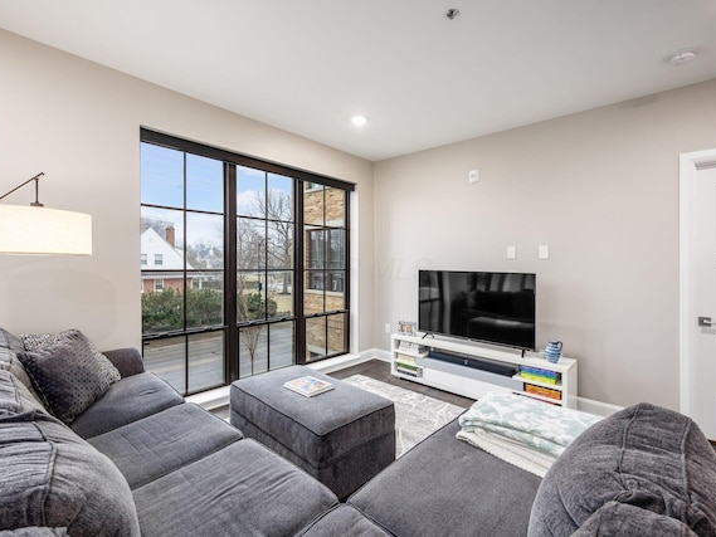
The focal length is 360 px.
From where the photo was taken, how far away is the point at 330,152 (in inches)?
161

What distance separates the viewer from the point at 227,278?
323 cm

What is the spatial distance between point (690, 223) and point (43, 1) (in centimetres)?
432

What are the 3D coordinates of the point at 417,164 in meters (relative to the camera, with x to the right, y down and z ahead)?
(0.70, -1.25, 4.27)

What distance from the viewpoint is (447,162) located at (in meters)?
4.00

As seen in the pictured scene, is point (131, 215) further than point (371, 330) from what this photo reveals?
No

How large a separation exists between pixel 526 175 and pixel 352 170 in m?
1.96

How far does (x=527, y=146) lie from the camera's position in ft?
11.3

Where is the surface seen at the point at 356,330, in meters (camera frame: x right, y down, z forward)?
(-0.02, 0.78, 4.50)

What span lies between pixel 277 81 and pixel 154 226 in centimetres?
149

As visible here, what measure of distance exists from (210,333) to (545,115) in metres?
3.57

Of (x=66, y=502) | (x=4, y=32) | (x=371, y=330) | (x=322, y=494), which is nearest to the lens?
(x=66, y=502)

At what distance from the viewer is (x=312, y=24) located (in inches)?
78.9

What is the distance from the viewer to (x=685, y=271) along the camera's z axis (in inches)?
106

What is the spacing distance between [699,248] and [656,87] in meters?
1.24

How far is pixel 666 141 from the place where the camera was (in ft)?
9.10

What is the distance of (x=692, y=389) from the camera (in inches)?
106

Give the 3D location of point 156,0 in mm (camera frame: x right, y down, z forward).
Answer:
(-1035, -1374, 1805)

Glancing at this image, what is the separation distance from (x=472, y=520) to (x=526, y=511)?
7.6 inches

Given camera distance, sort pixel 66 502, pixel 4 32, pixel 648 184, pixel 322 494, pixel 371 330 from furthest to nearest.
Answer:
pixel 371 330 > pixel 648 184 > pixel 4 32 > pixel 322 494 > pixel 66 502

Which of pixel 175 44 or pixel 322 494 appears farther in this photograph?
pixel 175 44

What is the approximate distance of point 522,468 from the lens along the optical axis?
142 cm

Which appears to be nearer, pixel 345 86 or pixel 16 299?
pixel 16 299
